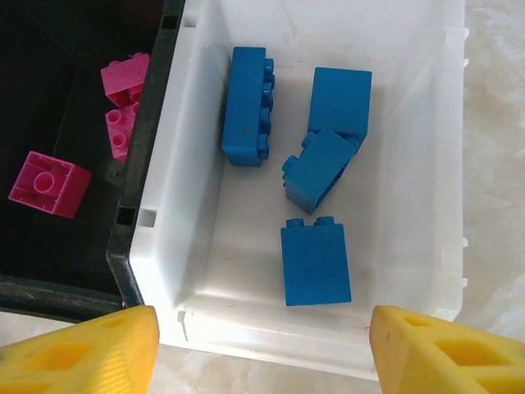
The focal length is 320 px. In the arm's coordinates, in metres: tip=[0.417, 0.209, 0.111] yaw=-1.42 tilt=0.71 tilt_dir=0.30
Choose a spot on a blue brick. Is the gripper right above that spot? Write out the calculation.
Blue brick: at (310, 176)
Going straight down, the gripper lands at: (279, 306)
Offset right in the image ≈ 0.016 m
Offset up in the image ≈ 0.060 m
Image right, in the arm's axes = (cos(yaw), sin(yaw)) = (cos(-1.42), sin(-1.42)) = (0.150, -0.989)
Image up, in the arm's axes = (-sin(yaw), cos(yaw)) = (0.989, 0.150)
Move = offset right × image right + offset up × image up = 0.016 × (0.150, -0.989) + 0.060 × (0.989, 0.150) = (0.062, -0.007) m
New position = tip + move = (0.417, 0.209) + (0.062, -0.007) = (0.479, 0.202) m
Distance to move = √(0.062² + (-0.007)²) = 0.062 m
Lined up (within 0.02 m)? 0.062 ≥ 0.02, so no
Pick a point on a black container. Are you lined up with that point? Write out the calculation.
Black container: at (57, 44)
Going straight down, the gripper lands at: (279, 306)
Offset right in the image ≈ -0.145 m
Offset up in the image ≈ 0.164 m
Image right, in the arm's axes = (cos(yaw), sin(yaw)) = (cos(-1.42), sin(-1.42)) = (0.150, -0.989)
Image up, in the arm's axes = (-sin(yaw), cos(yaw)) = (0.989, 0.150)
Move = offset right × image right + offset up × image up = -0.145 × (0.150, -0.989) + 0.164 × (0.989, 0.150) = (0.140, 0.168) m
New position = tip + move = (0.417, 0.209) + (0.140, 0.168) = (0.557, 0.377) m
Distance to move = √(0.140² + 0.168²) = 0.219 m
Lined up (within 0.02 m)? 0.219 ≥ 0.02, so no
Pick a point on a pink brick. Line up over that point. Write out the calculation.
Pink brick: at (50, 185)
Going straight down, the gripper lands at: (279, 306)
Offset right in the image ≈ -0.139 m
Offset up in the image ≈ 0.069 m
Image right, in the arm's axes = (cos(yaw), sin(yaw)) = (cos(-1.42), sin(-1.42)) = (0.150, -0.989)
Image up, in the arm's axes = (-sin(yaw), cos(yaw)) = (0.989, 0.150)
Move = offset right × image right + offset up × image up = -0.139 × (0.150, -0.989) + 0.069 × (0.989, 0.150) = (0.047, 0.148) m
New position = tip + move = (0.417, 0.209) + (0.047, 0.148) = (0.464, 0.357) m
Distance to move = √(0.047² + 0.148²) = 0.155 m
Lined up before moving (within 0.02 m)? 0.155 ≥ 0.02, so no
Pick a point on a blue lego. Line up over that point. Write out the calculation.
Blue lego: at (252, 78)
Going straight down, the gripper lands at: (279, 306)
Offset right in the image ≈ -0.014 m
Offset up in the image ≈ 0.122 m
Image right, in the arm's axes = (cos(yaw), sin(yaw)) = (cos(-1.42), sin(-1.42)) = (0.150, -0.989)
Image up, in the arm's axes = (-sin(yaw), cos(yaw)) = (0.989, 0.150)
Move = offset right × image right + offset up × image up = -0.014 × (0.150, -0.989) + 0.122 × (0.989, 0.150) = (0.119, 0.032) m
New position = tip + move = (0.417, 0.209) + (0.119, 0.032) = (0.536, 0.241) m
Distance to move = √(0.119² + 0.032²) = 0.123 m
Lined up before moving (within 0.02 m)? 0.123 ≥ 0.02, so no
